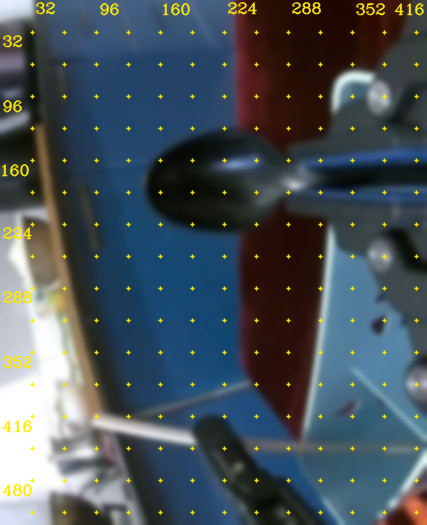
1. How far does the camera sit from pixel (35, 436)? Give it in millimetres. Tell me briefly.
The picture puts pixel (35, 436) at a depth of 980 millimetres.
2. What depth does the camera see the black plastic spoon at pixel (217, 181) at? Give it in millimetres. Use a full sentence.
The black plastic spoon at pixel (217, 181) appears at a camera distance of 135 millimetres.
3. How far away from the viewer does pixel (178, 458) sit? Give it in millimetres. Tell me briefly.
In camera coordinates, pixel (178, 458) has a depth of 590 millimetres.
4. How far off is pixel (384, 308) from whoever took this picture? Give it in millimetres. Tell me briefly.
Measured from the camera, pixel (384, 308) is 166 millimetres away.
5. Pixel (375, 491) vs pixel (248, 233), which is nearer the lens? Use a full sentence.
Pixel (375, 491) and pixel (248, 233) differ in depth, and the closer of them is pixel (375, 491).
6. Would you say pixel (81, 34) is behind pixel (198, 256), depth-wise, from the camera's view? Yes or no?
yes
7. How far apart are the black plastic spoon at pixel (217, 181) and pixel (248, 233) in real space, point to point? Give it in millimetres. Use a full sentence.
The vector from the black plastic spoon at pixel (217, 181) to pixel (248, 233) has a length of 307 millimetres.
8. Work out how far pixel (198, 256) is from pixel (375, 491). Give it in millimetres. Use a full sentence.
Taking depth into account, pixel (198, 256) and pixel (375, 491) are 604 millimetres apart.
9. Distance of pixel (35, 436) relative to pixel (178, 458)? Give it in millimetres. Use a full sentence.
The direct distance between pixel (178, 458) and pixel (35, 436) works out to 593 millimetres.
